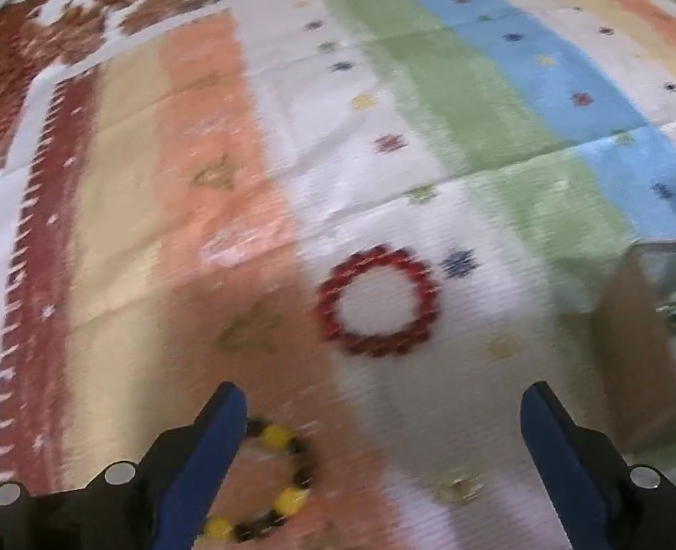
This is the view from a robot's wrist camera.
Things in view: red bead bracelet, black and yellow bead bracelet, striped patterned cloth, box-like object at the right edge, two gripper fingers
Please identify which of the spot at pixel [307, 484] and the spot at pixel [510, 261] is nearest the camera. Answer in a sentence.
The spot at pixel [307, 484] is nearer.
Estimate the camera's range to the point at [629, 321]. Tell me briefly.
Looks like 179 mm.
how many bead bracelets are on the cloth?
two bracelets
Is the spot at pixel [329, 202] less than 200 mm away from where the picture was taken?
no
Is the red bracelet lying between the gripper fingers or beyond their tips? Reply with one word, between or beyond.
beyond
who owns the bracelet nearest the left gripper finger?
can't tell from the photo
